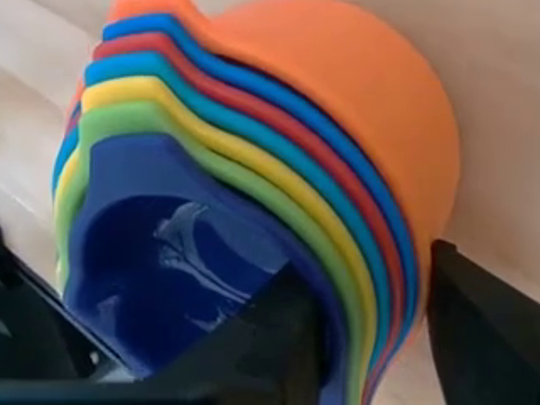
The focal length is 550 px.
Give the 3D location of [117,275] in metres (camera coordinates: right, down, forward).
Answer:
(-0.029, 0.014, 0.111)

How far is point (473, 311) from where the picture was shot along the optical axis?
0.250ft

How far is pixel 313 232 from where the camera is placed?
0.08 m

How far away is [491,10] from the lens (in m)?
0.11

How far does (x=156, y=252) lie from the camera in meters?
0.11

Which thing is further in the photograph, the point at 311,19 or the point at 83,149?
the point at 311,19

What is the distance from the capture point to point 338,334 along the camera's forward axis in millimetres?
88

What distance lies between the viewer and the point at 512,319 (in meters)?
0.07

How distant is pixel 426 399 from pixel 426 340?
2.6 cm

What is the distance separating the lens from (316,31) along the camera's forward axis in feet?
0.34

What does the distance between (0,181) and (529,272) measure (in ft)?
1.02

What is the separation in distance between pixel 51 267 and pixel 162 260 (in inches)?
10.50

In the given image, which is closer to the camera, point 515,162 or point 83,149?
point 83,149

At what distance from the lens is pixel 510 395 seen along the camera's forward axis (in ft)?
0.22

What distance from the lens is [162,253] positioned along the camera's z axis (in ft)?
0.37

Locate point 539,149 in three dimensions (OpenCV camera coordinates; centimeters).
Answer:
(6.3, -1.2, 12.1)

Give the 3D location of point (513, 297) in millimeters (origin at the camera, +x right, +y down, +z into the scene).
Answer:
(36, 14, 77)

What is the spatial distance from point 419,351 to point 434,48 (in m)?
0.10

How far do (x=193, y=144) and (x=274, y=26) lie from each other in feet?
0.10

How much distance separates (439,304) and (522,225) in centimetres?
5.5
